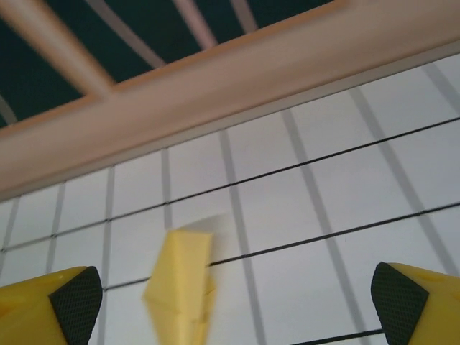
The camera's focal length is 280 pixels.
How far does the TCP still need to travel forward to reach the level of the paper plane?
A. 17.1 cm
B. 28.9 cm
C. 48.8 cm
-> A
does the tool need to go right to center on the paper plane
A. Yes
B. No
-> B
